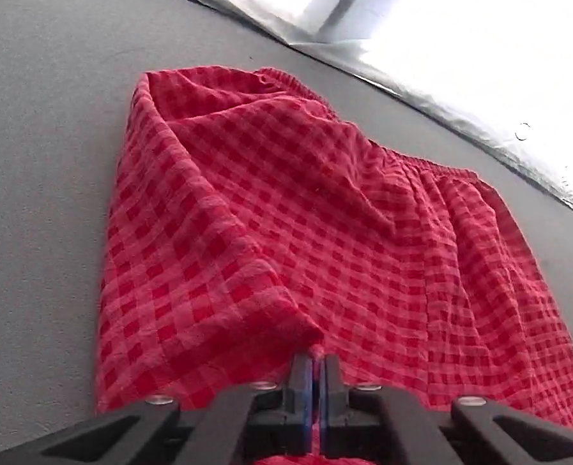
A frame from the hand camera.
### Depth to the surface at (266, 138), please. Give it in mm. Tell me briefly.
The surface at (266, 138) lies at roughly 331 mm from the camera.

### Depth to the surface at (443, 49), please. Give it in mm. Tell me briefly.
The surface at (443, 49) lies at roughly 535 mm from the camera.

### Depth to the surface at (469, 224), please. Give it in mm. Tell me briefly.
The surface at (469, 224) lies at roughly 403 mm from the camera.

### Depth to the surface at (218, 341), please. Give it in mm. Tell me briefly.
The surface at (218, 341) lies at roughly 177 mm from the camera.

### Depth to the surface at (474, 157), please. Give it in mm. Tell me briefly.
The surface at (474, 157) lies at roughly 589 mm from the camera.

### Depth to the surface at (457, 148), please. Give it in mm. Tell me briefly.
The surface at (457, 148) lies at roughly 572 mm from the camera.

